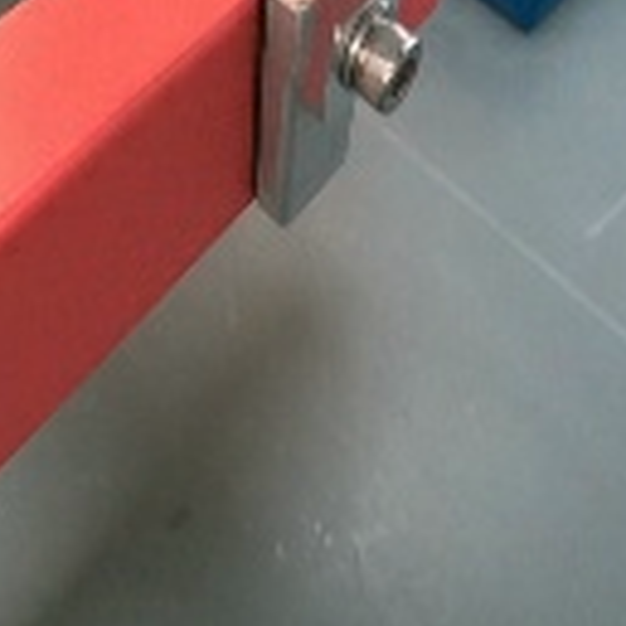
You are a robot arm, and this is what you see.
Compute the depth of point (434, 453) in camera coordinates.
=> ~209 mm
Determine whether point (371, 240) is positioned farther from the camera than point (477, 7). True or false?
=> False
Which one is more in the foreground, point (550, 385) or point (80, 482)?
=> Point (80, 482)
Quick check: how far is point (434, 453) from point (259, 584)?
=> ~54 mm
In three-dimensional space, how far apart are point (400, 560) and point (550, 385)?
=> ~60 mm
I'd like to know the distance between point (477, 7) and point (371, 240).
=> ~96 mm
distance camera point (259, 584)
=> ~188 mm
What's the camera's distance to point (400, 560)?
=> ~195 mm
